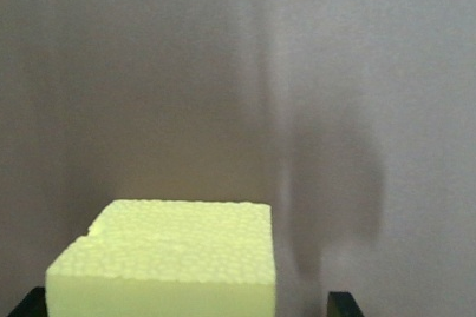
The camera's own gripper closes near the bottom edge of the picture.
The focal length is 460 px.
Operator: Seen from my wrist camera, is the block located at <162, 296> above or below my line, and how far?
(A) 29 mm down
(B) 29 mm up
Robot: B
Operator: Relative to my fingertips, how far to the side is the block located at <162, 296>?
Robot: 4 mm left
